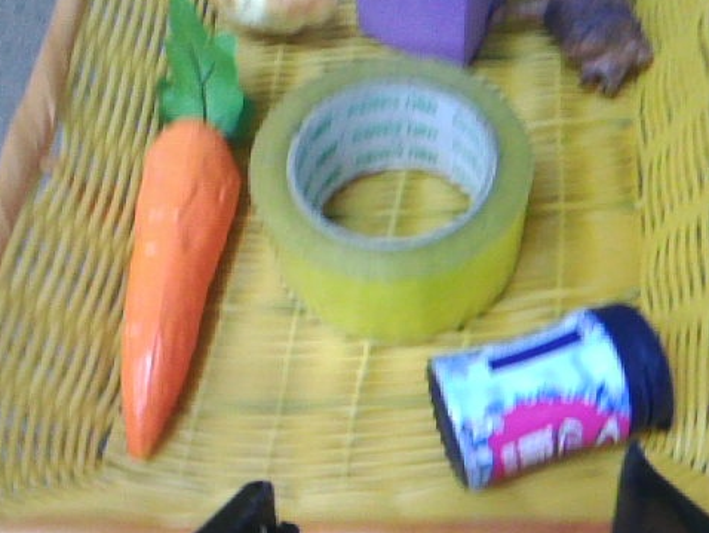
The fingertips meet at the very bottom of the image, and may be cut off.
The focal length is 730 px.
Say how the jaws should travel, in their own frame, to arrive at the tape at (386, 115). Give it in cm.
The TCP reaches the tape after a tool-frame translation of 2.6cm to the left, 4.6cm up and 23.2cm forward.

Is the pink label at a distance of less than 7cm from the tips of the gripper fingers? Answer yes or no.
no

How far is the fingertip position from the purple foam block (cm)?
The purple foam block lies roughly 28.9cm from the fingertips.

How much farther forward along the gripper's pointing direction is the toy carrot than the fingertips (cm)?
Ignoring sideways offset, the toy carrot is ahead of the fingertips along the gripper's axis by 20.5cm.

Is the toy carrot left or right of the gripper, and by how much (cm)?
Compared with the fingertips, the toy carrot sits off to the side by 10.7cm to the left.

